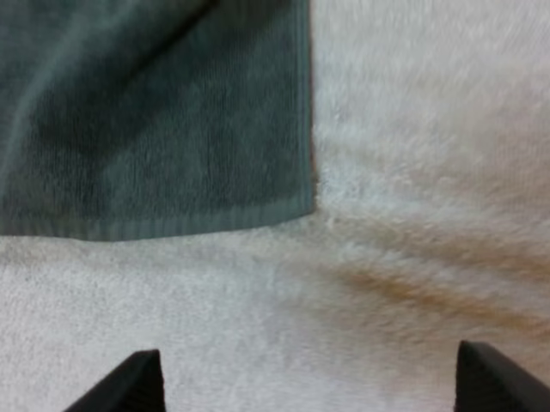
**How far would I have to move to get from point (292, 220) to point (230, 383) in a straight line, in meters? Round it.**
0.10 meters

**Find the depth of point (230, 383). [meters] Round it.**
0.31 meters

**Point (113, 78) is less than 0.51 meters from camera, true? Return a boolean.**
True

